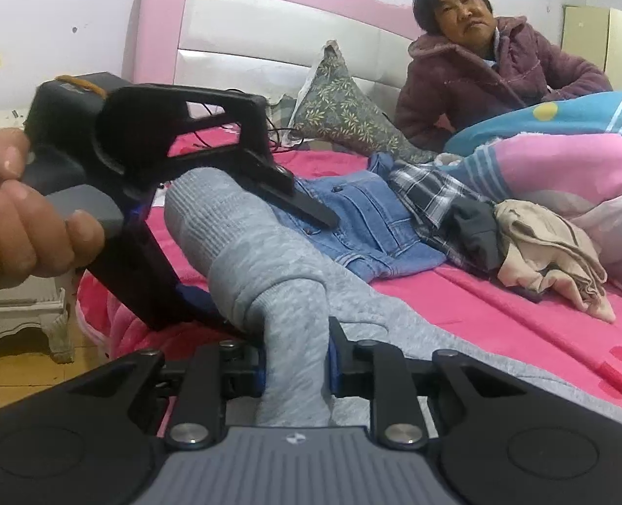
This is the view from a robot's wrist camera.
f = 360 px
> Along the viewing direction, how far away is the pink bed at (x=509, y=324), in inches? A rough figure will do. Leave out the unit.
13
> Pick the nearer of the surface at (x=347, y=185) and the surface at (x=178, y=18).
surface at (x=347, y=185)
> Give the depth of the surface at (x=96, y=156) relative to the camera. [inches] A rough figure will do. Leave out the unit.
6
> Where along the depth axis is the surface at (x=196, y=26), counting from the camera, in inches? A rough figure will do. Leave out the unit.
31
